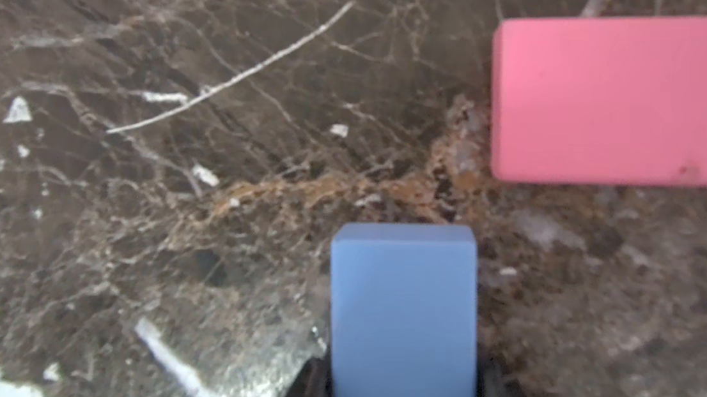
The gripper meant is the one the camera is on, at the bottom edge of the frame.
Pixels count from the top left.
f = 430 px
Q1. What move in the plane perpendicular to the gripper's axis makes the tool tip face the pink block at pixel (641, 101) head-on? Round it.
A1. right by 2 inches, up by 2 inches

